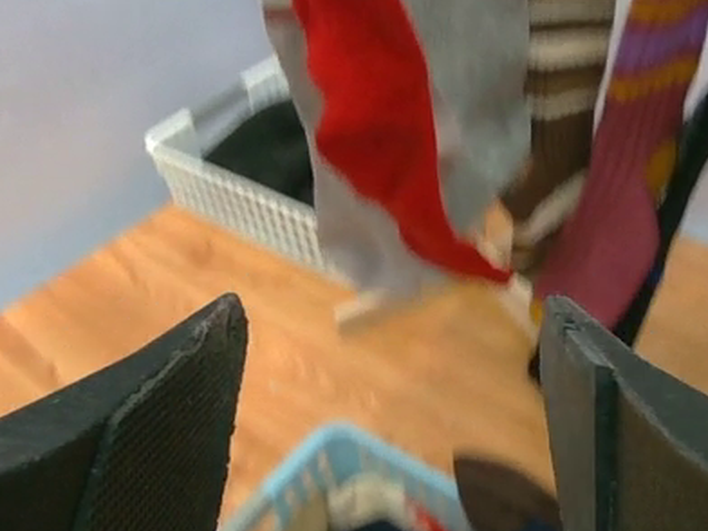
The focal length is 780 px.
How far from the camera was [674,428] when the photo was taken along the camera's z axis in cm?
8.2

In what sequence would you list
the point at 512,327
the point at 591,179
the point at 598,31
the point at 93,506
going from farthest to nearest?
1. the point at 512,327
2. the point at 591,179
3. the point at 598,31
4. the point at 93,506

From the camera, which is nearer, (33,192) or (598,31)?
(598,31)

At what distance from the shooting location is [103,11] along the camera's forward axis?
0.766 m

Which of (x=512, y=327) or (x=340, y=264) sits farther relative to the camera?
(x=512, y=327)

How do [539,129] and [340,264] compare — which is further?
[340,264]

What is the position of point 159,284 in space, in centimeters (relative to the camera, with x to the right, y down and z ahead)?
(-18.1, 1.6, 75.9)

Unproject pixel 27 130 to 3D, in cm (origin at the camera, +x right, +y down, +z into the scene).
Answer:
(-30.8, -13.0, 76.2)

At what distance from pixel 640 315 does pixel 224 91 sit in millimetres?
583

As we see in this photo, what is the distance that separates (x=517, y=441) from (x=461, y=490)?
142 millimetres

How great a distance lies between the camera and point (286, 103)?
802mm

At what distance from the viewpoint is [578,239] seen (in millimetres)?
500

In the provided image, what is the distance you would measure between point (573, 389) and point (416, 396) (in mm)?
507

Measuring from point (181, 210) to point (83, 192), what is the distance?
3.89 inches

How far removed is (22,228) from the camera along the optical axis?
798 mm

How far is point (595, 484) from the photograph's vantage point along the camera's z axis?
0.100 metres

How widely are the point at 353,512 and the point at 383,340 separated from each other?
0.611 feet

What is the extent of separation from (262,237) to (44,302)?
0.213m

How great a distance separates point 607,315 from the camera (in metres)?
0.494

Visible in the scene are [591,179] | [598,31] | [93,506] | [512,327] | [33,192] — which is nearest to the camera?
[93,506]

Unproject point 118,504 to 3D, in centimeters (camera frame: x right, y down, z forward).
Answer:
(-2.5, 2.6, 8.9)

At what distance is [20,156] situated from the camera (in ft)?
2.517

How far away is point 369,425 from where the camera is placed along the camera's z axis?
60.2 cm
